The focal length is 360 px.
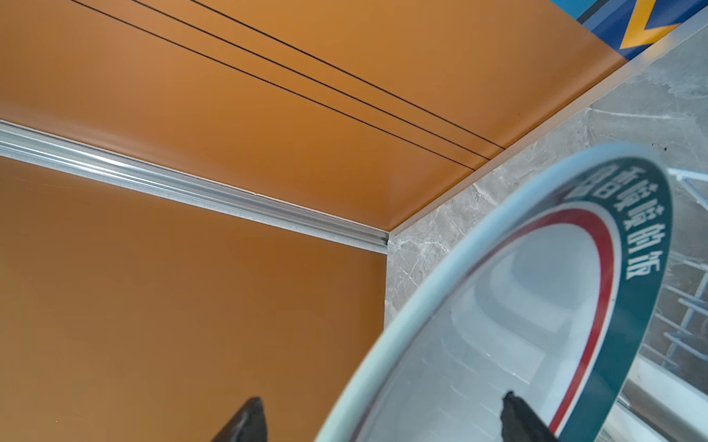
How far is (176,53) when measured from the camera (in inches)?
19.18

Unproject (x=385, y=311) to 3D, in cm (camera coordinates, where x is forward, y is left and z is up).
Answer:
(79.4, -7.3, -18.8)

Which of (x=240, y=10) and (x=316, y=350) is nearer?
(x=240, y=10)

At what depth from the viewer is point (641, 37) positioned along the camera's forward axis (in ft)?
1.251

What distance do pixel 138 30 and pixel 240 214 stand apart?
0.397 metres

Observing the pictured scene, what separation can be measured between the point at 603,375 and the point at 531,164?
37.6cm

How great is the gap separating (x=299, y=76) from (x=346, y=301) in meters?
0.500

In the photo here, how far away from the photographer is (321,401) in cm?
74.1

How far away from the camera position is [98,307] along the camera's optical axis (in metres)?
0.649

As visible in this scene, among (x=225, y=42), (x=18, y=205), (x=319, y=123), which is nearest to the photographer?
(x=225, y=42)

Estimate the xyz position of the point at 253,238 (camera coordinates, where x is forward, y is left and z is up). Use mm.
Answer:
(798, 213, -34)

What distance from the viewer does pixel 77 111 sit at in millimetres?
611

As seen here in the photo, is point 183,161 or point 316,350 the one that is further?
point 316,350

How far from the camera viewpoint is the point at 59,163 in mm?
689

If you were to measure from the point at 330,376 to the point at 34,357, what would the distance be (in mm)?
486

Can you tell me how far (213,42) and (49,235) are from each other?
0.454m

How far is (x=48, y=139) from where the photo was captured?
67.4 centimetres

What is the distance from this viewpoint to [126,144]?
2.236ft

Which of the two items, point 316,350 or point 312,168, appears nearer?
point 312,168

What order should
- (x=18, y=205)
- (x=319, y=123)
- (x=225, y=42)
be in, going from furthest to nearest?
(x=18, y=205) > (x=319, y=123) > (x=225, y=42)

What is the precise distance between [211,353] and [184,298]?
10.9 cm

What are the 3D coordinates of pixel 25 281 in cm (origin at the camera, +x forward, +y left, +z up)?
(62.2, 52.4, -9.0)

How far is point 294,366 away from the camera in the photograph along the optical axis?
2.444 feet
